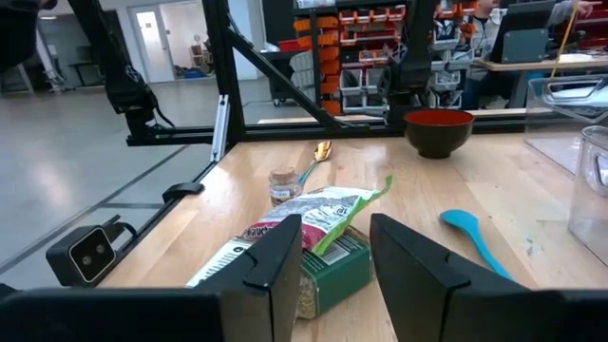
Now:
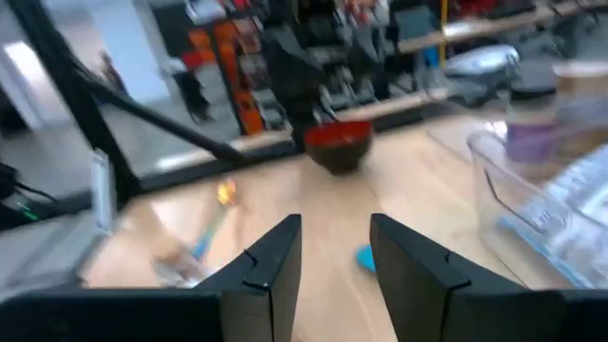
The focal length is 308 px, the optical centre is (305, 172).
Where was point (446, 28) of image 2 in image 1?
[562, 54]
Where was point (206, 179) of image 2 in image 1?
[302, 139]
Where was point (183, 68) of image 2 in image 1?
[278, 53]
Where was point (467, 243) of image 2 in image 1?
[554, 231]
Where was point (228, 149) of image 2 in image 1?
[328, 117]
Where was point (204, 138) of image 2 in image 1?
[311, 102]
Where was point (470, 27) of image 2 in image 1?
[592, 57]
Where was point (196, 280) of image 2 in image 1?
[298, 202]
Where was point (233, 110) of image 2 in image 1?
[315, 98]
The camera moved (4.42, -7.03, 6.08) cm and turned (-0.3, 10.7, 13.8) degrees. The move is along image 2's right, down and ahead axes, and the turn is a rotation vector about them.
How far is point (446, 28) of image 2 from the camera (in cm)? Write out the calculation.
Match in image 1: (562, 54)
Lens distortion: small
With the camera's turn undone = (562, 54) rotated by (0.3, -10.7, -13.8) degrees = (448, 21)
Shift in y = 21 - 28 = -7 px, too small to triangulate
Depth: about 208.3 cm
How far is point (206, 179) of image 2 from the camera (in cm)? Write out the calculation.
Match in image 1: (302, 139)
Lens distortion: small
With the camera's turn undone = (302, 139) rotated by (0.3, -10.7, -13.8) degrees = (236, 145)
Shift in y = 145 - 179 = -34 px
Pixels from centre = 145 - 172 = -27 px
Depth = (focal length * move down - pixels from centre * move ahead) / shift = (308 * (-7.03) - (-27) * 6.08) / (-34) = (-2165.24 - (-164.16)) / (-34) = -2001.08 / (-34) = 58.9 cm
